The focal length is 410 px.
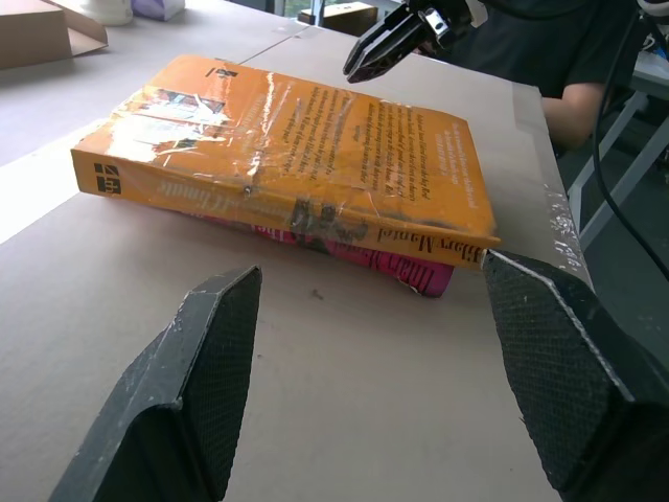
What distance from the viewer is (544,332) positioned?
74mm

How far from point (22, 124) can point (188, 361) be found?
1.035ft

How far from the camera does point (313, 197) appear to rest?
21.3 centimetres

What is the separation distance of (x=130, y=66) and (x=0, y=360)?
13.09 inches

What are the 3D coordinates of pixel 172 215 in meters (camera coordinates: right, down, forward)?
(-0.096, -0.022, 0.245)

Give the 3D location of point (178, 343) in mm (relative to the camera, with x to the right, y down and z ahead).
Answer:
(-25, 15, 66)

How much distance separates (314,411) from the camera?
0.172 metres

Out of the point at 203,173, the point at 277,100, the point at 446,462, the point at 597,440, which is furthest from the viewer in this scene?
the point at 277,100

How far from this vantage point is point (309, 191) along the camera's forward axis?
0.215 meters

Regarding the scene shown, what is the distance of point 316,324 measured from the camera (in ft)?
0.677

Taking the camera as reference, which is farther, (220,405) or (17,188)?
(17,188)

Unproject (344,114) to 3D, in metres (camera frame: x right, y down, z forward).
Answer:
(0.007, -0.098, 0.293)

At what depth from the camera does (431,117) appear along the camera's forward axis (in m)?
0.315

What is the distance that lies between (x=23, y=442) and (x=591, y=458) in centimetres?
17.2

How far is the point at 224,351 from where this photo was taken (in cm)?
7.4

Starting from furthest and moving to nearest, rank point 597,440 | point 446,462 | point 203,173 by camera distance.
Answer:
point 203,173, point 446,462, point 597,440

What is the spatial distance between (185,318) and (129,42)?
1.595 feet

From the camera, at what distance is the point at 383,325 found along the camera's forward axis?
0.704 feet

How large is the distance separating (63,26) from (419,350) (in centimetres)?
40.4

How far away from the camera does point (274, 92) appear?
0.297 m

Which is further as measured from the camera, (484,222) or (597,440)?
(484,222)

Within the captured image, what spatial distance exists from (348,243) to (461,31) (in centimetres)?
17.9

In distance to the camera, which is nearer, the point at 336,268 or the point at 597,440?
the point at 597,440
